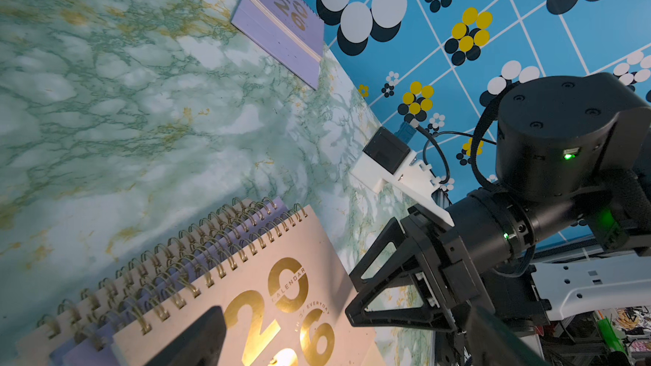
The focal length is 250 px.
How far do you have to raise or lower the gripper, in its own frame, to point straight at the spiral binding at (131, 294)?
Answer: Shift 36 mm down.
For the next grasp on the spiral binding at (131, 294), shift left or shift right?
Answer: Left, I think.
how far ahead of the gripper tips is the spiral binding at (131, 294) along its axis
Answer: About 40 mm.
